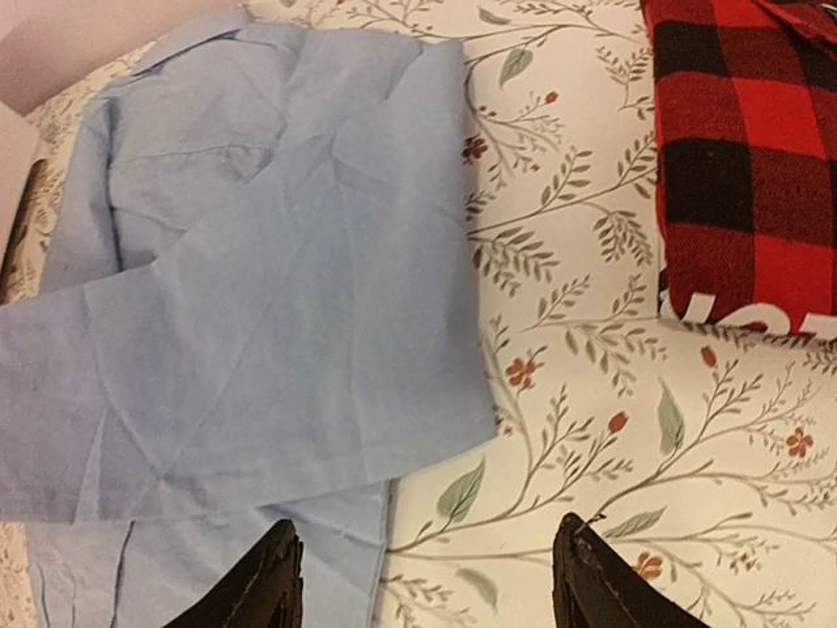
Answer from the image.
Question: Robot, how far are your fingertips from the plaid at column 746, row 68, in metres?
Answer: Distance is 0.217 m.

